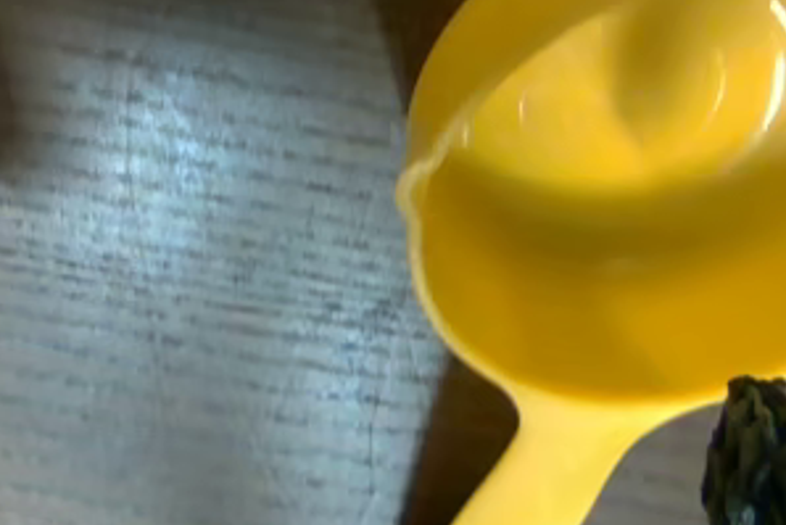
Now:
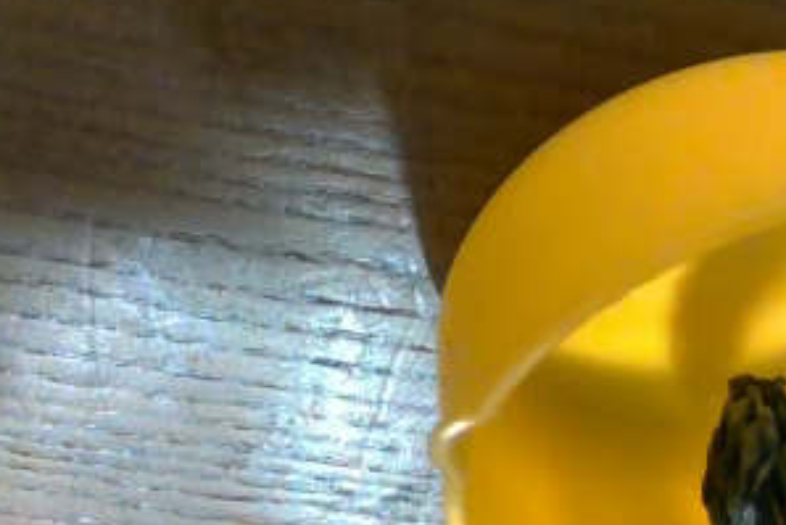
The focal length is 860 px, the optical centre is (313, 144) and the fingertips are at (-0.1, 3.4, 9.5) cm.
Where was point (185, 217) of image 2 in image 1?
[205, 57]
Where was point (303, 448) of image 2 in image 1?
[299, 264]
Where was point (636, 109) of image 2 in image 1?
out of view
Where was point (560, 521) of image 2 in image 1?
[508, 305]
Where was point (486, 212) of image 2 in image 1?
[441, 38]
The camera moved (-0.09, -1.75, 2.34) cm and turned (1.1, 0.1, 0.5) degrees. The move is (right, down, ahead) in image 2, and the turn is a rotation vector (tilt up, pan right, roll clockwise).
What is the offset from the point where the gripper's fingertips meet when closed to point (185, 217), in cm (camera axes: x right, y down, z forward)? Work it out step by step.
Same point in image 1: (205, 57)
Lens distortion: small
Without the rotation = (205, 57) rotated by (-1.1, -0.1, -0.5) degrees = (203, 75)
Shift in y = 75 - 217 = -142 px
Pixels from centre = 75 - 144 = -69 px
Depth = (focal length * move down - pixels from centre * move ahead) / shift = (860 * (-1.75) - (-69) * 2.34) / (-142) = (-1505 - (-161.46)) / (-142) = -1343.54 / (-142) = 9.5 cm
Right of the camera = (x - centre x) * depth / focal length = (185 - 313) * 9.5 / 860 = -1.4 cm
Down from the camera = (y - centre y) * depth / focal length = (217 - 144) * 9.5 / 860 = 0.8 cm
Offset = (right, down, depth) - fingertips = (-1.4, 0.8, 9.5) - (-0.1, 3.4, 9.5) = (-1.3, -2.6, 0.0) cm
Between the fingers? no
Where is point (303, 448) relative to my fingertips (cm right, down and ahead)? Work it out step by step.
Same point in image 1: (299, 264)
Lens distortion: small
Without the rotation = (299, 264) rotated by (-1.1, -0.1, -0.5) degrees = (299, 281)
Shift in y = 281 - 448 = -167 px
Pixels from centre = 281 - 144 = 137 px
Depth = (focal length * move down - pixels from centre * move ahead) / shift = (860 * (-1.75) - 137 * 2.34) / (-167) = (-1505 - 320.58) / (-167) = -1825.58 / (-167) = 10.9 cm
Right of the camera = (x - centre x) * depth / focal length = (303 - 313) * 10.9 / 860 = -0.1 cm
Down from the camera = (y - centre y) * depth / focal length = (448 - 144) * 10.9 / 860 = 3.9 cm
Offset = (right, down, depth) - fingertips = (-0.1, 3.9, 10.9) - (-0.1, 3.4, 9.5) = (0.0, 0.5, 1.4) cm
Between the fingers? maybe
